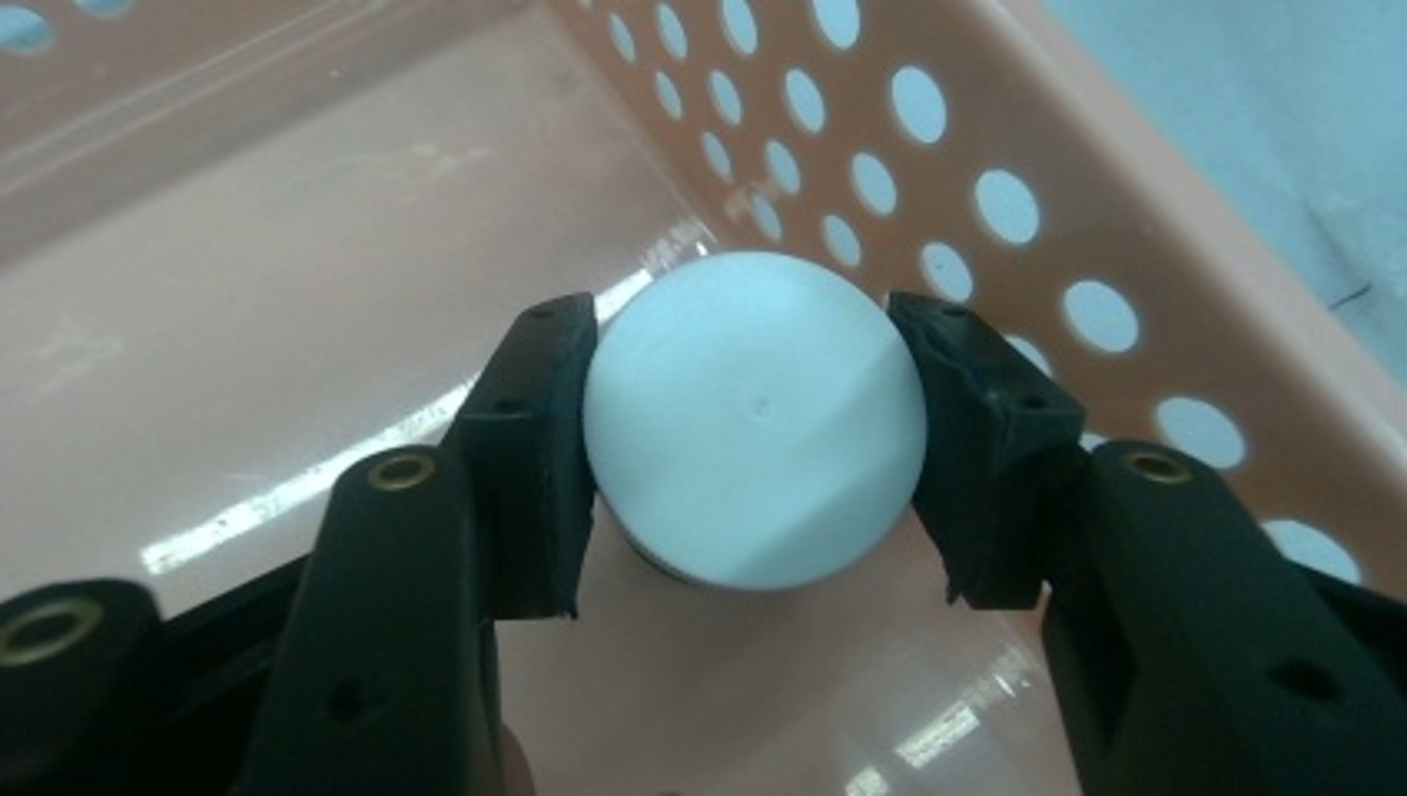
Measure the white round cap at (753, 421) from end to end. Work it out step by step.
Actual size: about 4.0 cm
Edge pixels: (585, 421), (924, 421)
Size in the image = 924 - 585 = 339 px
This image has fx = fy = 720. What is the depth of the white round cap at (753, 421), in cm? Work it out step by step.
Depth = focal length * actual size / size in the image = 720 * 4.0 / 339 = 8.5 cm
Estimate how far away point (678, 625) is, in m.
0.130
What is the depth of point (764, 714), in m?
0.127
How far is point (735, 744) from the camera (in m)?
0.126
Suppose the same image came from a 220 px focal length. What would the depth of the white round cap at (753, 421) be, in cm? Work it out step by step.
Depth = focal length * actual size / size in the image = 220 * 4.0 / 339 = 2.6 cm
